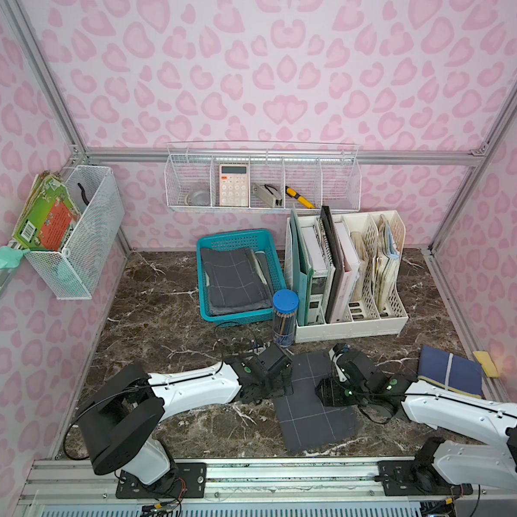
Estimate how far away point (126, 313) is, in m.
1.054
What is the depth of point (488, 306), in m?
1.004
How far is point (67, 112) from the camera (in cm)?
86.8
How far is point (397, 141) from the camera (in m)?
0.962
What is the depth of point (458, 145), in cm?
96.9
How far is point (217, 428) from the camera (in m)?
0.826
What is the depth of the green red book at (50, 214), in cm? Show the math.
Edge pixels: (37, 249), (63, 180)
True span: about 17.0 cm
Span in pixels = sqrt((63 - 37)^2 + (249 - 180)^2) = 74 px
Focal length: about 320 px
Distance = focal length * true span / span in pixels = 320 * 17.0 / 74 = 73.5 cm
